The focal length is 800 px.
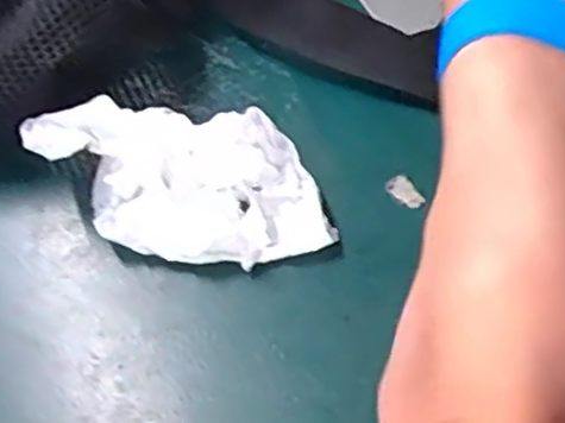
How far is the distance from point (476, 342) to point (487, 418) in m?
0.014

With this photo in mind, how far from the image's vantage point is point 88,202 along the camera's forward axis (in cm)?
30.1

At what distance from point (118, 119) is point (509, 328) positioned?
0.187 metres

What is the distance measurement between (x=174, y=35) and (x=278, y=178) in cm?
9.1

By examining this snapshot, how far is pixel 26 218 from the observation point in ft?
1.004

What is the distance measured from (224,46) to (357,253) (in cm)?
11.7

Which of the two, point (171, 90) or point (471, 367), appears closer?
point (471, 367)

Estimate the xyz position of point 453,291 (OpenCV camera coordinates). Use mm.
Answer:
(34, 16, 161)

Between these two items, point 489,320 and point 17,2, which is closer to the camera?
point 489,320

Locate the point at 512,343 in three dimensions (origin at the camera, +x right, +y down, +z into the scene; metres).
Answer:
(0.041, 0.024, 0.143)

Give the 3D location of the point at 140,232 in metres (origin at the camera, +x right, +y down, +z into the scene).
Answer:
(-0.050, 0.007, 0.282)

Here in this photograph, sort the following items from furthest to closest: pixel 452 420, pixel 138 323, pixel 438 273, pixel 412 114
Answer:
1. pixel 412 114
2. pixel 138 323
3. pixel 438 273
4. pixel 452 420

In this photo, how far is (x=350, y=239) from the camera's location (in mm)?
280

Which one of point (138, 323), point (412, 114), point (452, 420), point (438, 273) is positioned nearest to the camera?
point (452, 420)

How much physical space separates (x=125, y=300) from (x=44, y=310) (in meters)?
0.028

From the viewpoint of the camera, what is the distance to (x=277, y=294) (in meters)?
0.278

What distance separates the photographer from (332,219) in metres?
0.285

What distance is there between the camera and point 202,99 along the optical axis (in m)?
0.328

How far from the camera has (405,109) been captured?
31.0cm

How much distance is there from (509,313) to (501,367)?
1.0 cm

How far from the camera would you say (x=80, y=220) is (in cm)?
29.9

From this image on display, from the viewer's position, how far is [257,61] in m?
0.336
